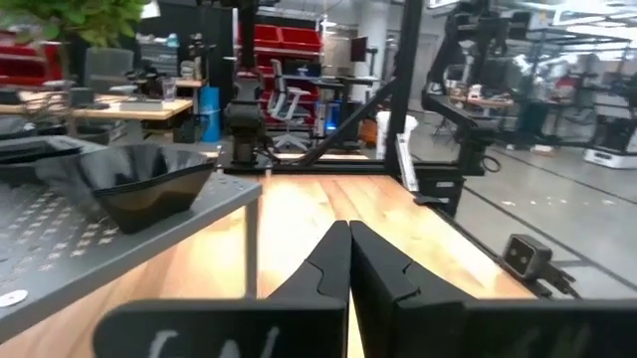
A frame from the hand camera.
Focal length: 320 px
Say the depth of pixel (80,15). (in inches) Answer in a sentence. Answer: Pixel (80,15) lies at roughly 19.5 inches from the camera.
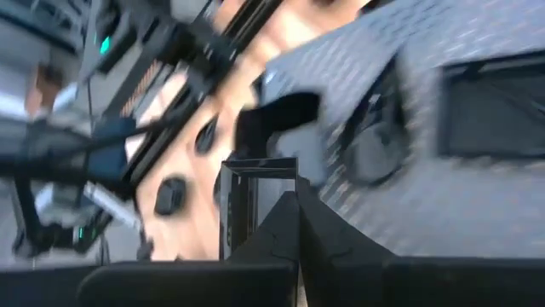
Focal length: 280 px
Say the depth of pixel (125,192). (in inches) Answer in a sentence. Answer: Pixel (125,192) lies at roughly 26.0 inches from the camera.
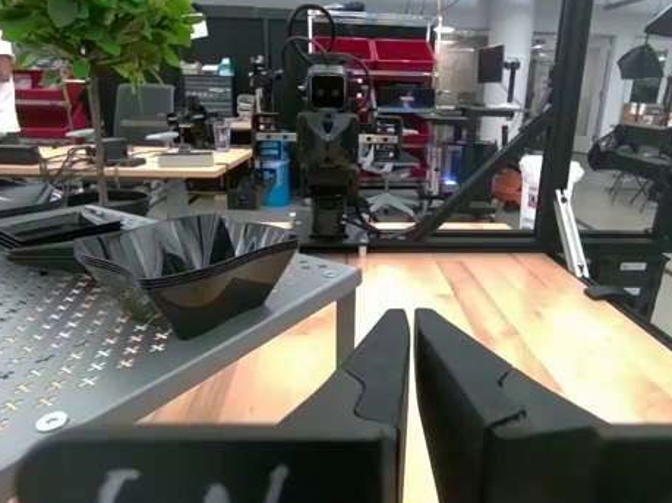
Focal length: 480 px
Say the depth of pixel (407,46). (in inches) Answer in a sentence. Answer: Pixel (407,46) lies at roughly 161.2 inches from the camera.
